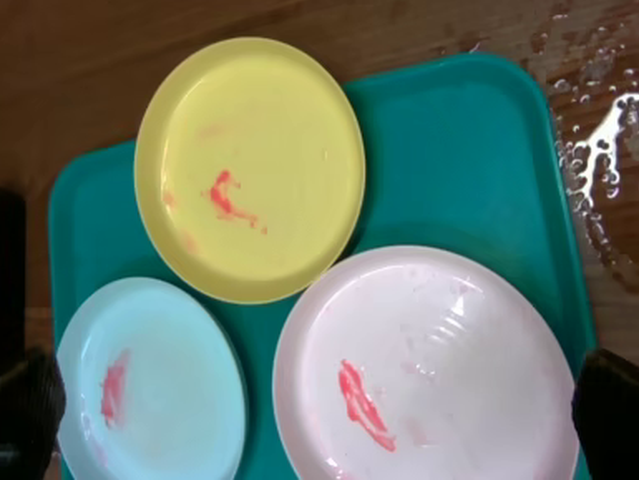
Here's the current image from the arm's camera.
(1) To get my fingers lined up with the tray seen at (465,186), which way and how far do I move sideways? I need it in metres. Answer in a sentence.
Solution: The left-right offset of the tray seen at (465,186) with respect to the end effector is 0.094 m to the right.
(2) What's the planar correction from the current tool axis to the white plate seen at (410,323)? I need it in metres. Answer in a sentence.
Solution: Aligning the claw with the white plate seen at (410,323) in the end effector's frame takes 0.059 m to the right and 0.154 m down.
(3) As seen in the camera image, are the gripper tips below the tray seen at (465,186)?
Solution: Yes.
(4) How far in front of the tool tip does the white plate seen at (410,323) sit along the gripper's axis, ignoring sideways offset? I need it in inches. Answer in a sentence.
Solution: Along the tool axis, the white plate seen at (410,323) sits beyond the tool tip by 7.9 in.
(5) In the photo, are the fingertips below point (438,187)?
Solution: Yes.
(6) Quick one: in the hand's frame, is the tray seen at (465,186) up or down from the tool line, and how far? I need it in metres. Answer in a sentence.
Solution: The TCP, moving up or down in the end effector's frame to center on the tray seen at (465,186), needs to go 0.076 m down.
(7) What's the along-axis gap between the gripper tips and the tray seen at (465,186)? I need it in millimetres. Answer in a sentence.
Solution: The forward distance from the fingertips along the approach axis to the tray seen at (465,186) is 239 mm.
